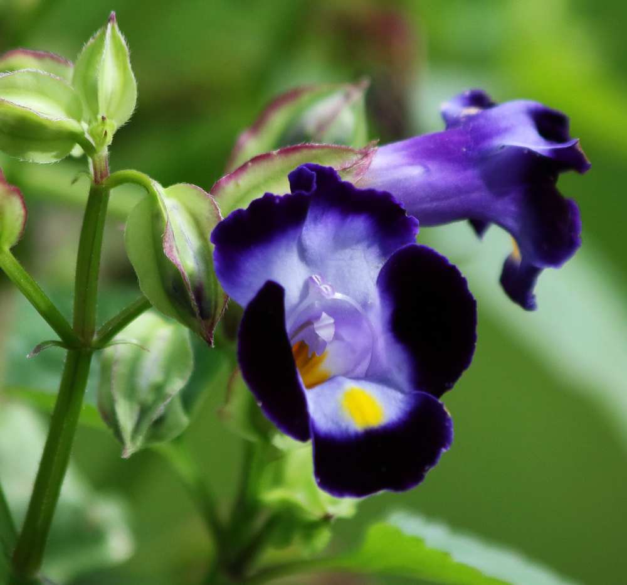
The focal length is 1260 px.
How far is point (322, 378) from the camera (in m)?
0.117
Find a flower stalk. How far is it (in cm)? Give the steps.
Location: (68, 381)
Edges: (27, 575), (106, 155)
Size in the image = √((106 − 27)² + (575 − 155)²) = 427 px
True size ≈ 4.1 cm
Distance from the camera = focal length × true size ÷ size in the image = 1260 × 4.1 ÷ 427 = 12.1 cm
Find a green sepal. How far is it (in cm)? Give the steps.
Location: (279, 169)
Edges: (212, 192), (375, 148)
Size in the image = √((375 − 212)² + (192 − 148)²) = 169 px
True size ≈ 1.6 cm
Distance from the camera = focal length × true size ÷ size in the image = 1260 × 1.6 ÷ 169 = 11.9 cm
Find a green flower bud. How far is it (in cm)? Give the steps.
Location: (178, 255)
Edges: (159, 184), (209, 344)
Size in the image = √((209 − 159)² + (344 − 184)²) = 168 px
True size ≈ 1.5 cm
Distance from the camera = focal length × true size ÷ size in the image = 1260 × 1.5 ÷ 168 = 11.2 cm
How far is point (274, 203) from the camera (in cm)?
11.1
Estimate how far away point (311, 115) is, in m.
0.157
